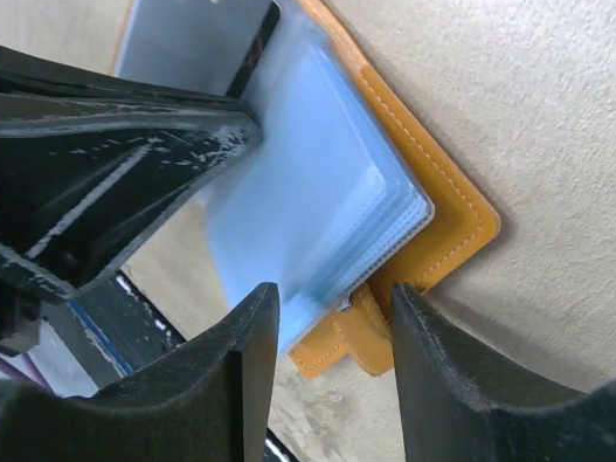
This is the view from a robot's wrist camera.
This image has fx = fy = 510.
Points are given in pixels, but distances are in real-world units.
Input: How far is the spot at column 558, row 291 to the spot at column 351, row 432?
Output: Roughly 10.9 centimeters.
Input: What depth does the camera see the spot at column 194, row 381 at?
Output: It's about 7.7 centimeters away.
Input: Distance of the spot at column 558, row 291 from the lens?
Output: 12.7 centimeters from the camera.
Input: How far away from the viewer does the spot at column 213, row 337 sit?
Output: Approximately 10.1 centimeters.
